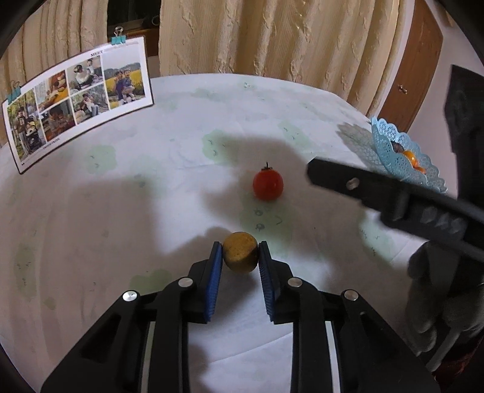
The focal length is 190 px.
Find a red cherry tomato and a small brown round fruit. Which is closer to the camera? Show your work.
Red cherry tomato: at (268, 184), depth ~ 16.2 cm
Small brown round fruit: at (240, 255), depth ~ 11.4 cm
Comparison: 11.4 < 16.2
Closer to the camera: small brown round fruit
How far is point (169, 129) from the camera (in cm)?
23.3
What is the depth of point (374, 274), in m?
0.136
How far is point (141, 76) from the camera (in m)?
0.240
